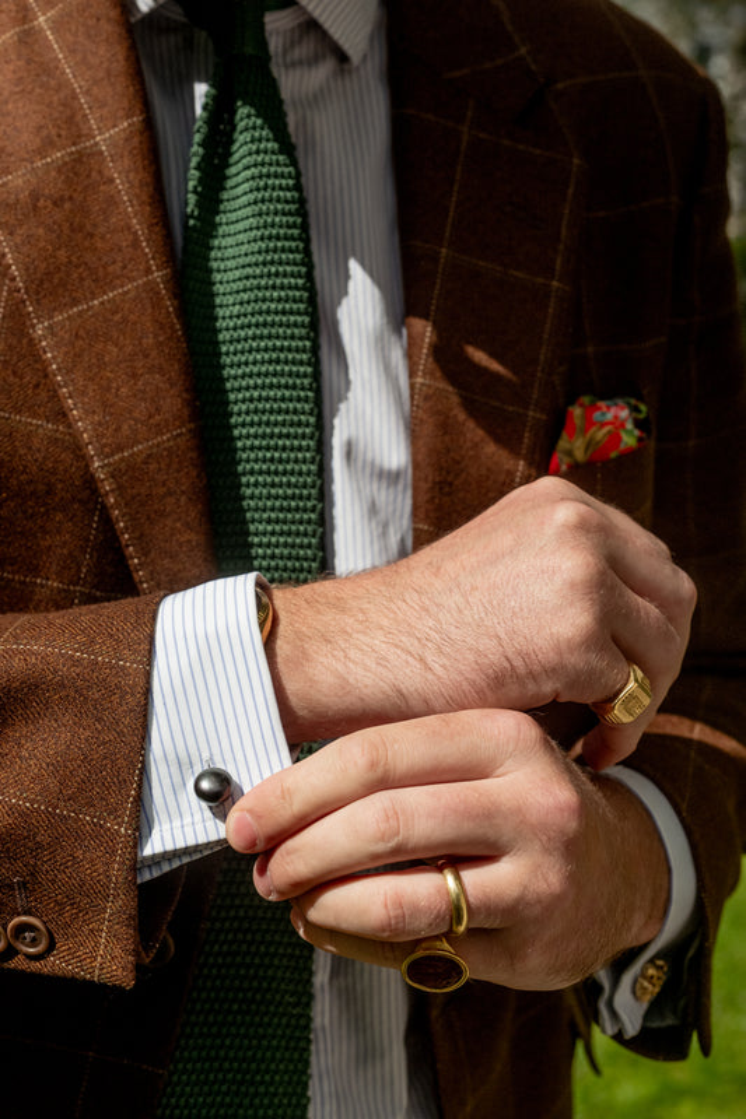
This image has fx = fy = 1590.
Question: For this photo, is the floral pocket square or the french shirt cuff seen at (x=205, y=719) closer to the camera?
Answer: The french shirt cuff is the nearer one.

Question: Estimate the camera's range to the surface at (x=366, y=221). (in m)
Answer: Roughly 0.573 meters from the viewpoint.

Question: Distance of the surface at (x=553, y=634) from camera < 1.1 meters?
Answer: yes

